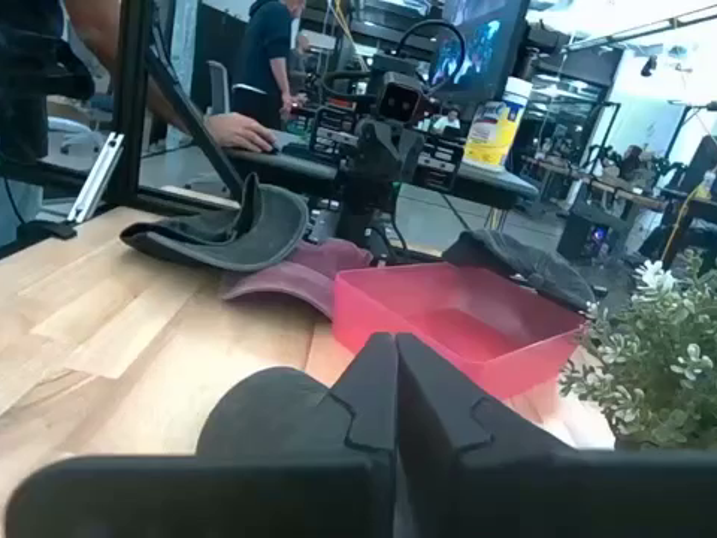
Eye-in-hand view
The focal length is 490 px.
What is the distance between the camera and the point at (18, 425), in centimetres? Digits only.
30.2
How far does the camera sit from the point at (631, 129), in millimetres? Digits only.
5149
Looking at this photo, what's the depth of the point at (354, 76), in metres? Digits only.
0.607
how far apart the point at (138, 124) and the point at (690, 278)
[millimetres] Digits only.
708
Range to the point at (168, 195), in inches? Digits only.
31.1
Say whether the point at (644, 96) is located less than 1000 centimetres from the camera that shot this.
yes
